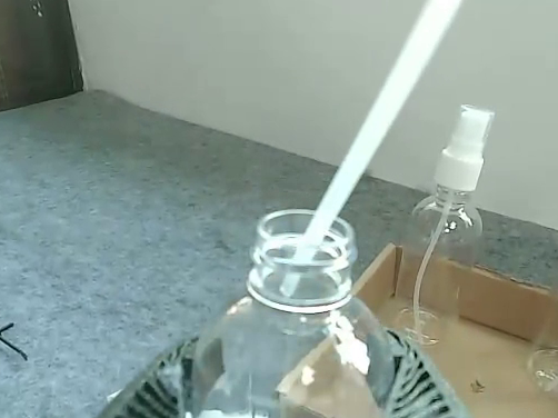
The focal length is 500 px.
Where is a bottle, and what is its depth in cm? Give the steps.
Position in the image: (292, 374)
Edges: (193, 361), (392, 361)
Apparent size = 392 − 193 = 199 px
Physical size ≈ 4.1 cm
Depth = focal length × physical size / apparent size = 500 × 4.1 / 199 = 10.3 cm
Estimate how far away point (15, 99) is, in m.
0.664
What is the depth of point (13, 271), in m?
0.369
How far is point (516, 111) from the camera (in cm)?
42.5
